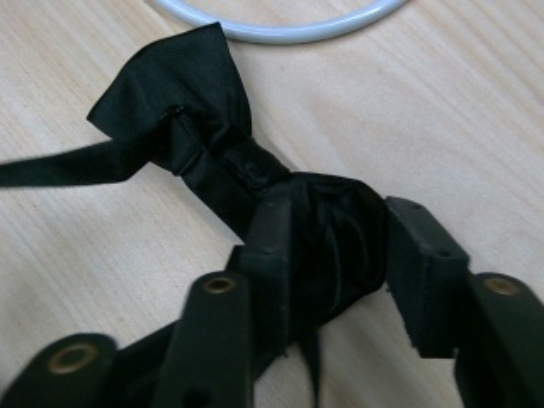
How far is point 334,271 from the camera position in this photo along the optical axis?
0.09 metres

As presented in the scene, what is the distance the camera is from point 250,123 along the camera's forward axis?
0.12 metres

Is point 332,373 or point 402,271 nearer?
point 402,271

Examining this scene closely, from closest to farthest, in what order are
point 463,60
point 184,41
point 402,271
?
point 402,271 → point 184,41 → point 463,60

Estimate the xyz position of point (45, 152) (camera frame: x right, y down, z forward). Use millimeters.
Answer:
(-77, -18, 132)

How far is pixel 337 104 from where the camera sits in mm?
124

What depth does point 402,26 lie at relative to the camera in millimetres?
124

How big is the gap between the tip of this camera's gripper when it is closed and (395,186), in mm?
26

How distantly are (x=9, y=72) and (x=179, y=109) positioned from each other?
8.3 cm

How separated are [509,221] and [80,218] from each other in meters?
0.14

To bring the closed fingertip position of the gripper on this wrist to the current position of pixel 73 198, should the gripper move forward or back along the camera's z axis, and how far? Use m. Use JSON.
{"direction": "forward", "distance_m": 0.018}

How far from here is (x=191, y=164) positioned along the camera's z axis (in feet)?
0.32

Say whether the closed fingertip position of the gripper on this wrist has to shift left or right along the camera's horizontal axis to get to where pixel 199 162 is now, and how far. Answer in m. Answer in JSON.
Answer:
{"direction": "left", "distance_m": 0.037}

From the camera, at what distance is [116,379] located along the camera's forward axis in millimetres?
58

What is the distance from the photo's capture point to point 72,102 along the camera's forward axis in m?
0.13

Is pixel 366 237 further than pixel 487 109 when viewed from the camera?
No

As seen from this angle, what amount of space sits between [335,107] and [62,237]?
0.329ft

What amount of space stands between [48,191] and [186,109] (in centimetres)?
6.6

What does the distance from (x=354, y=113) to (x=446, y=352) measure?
79mm

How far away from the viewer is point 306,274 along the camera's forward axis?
0.309 feet

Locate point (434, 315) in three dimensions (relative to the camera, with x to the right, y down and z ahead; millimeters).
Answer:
(32, 22, 71)

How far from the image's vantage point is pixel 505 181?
4.50 inches

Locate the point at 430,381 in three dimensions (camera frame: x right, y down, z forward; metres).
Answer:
(0.049, 0.055, 0.110)

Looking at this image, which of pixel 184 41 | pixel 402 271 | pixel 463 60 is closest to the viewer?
pixel 402 271

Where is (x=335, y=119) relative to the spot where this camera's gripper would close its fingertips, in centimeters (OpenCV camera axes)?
(0.2, -3.5, 1.2)

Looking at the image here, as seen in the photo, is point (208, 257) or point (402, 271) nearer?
point (402, 271)

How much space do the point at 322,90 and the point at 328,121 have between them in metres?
0.01
